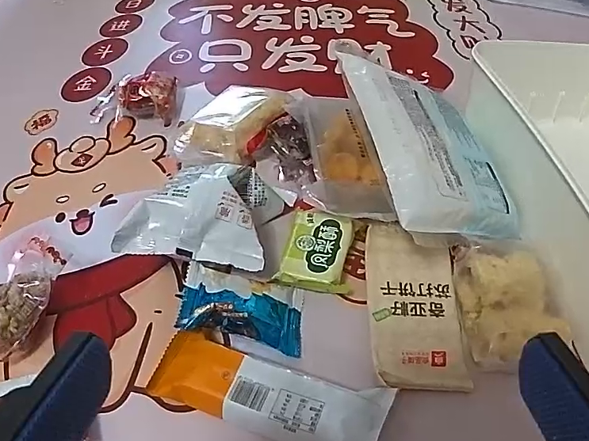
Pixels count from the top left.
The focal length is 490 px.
(1) Exchanging the blue packet near x=217, y=299 with the small green packet near x=319, y=242, does the small green packet near x=319, y=242 travel toward the image's left or right side?
Solution: Left.
(2) Sweeping a vertical line from the image's left edge toward its right, would it reach the blue packet near x=217, y=299 before the small green packet near x=319, y=242?
Solution: Yes.
